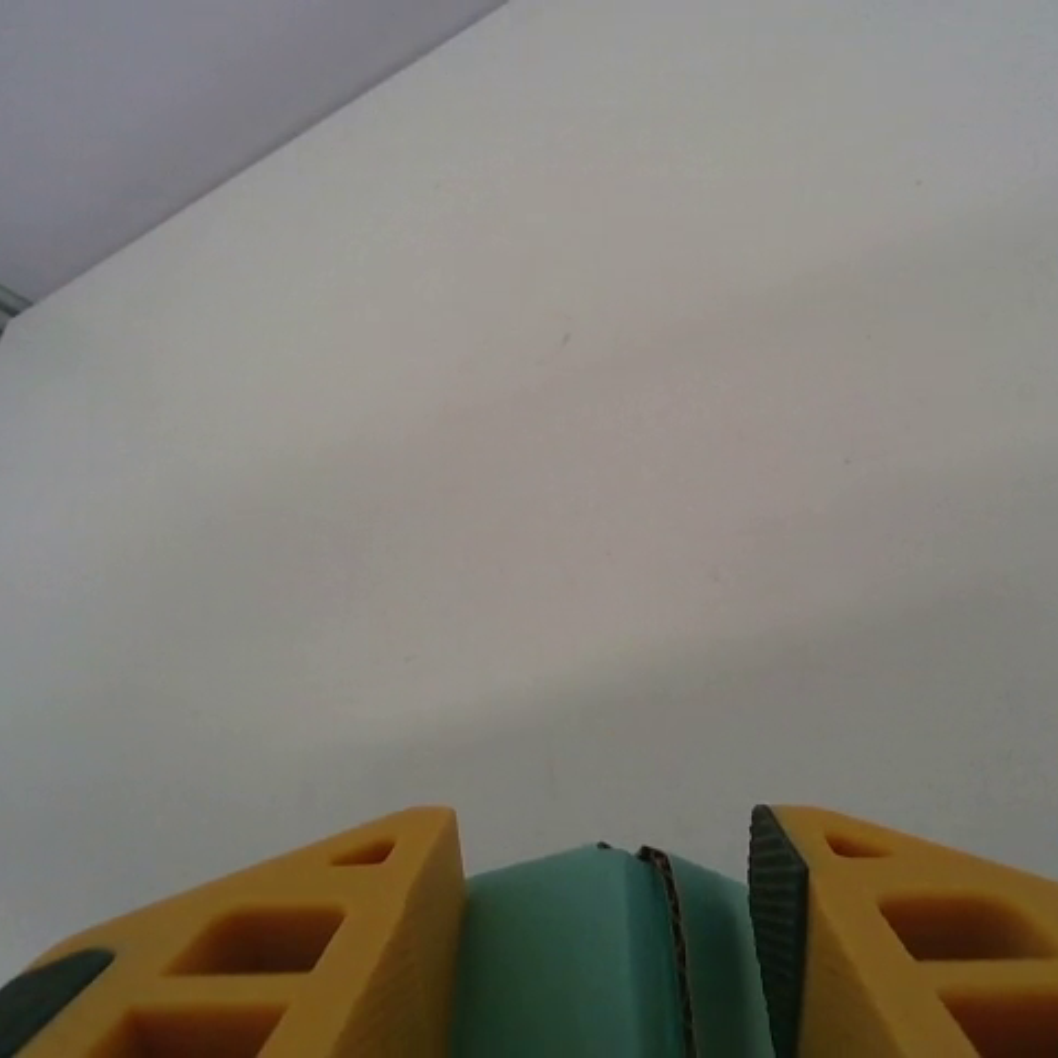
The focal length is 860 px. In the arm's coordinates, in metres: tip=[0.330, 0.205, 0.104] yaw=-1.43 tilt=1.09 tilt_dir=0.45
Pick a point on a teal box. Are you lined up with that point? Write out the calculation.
Teal box: at (571, 959)
Spot straight below the gripper: (628, 855)
Error right in the picture ~ -0.001 m
Error up in the picture ~ -0.011 m
Picture right, in the arm's axes = (cos(yaw), sin(yaw)) = (cos(-1.43), sin(-1.43)) = (0.140, -0.990)
Picture up, in the arm's axes = (-sin(yaw), cos(yaw)) = (0.990, 0.140)
Move = error right * picture right + error up * picture up = -0.001 * (0.140, -0.990) + (-0.011) * (0.990, 0.140) = (-0.011, -0.001) m
New position = tip + move = (0.330, 0.205) + (-0.011, -0.001) = (0.319, 0.204) m
Distance to move = sqrt((-0.011)**2 + (-0.001)**2) = 0.011 m
Lined up (within 0.02 m)? 0.011 < 0.02, so yes
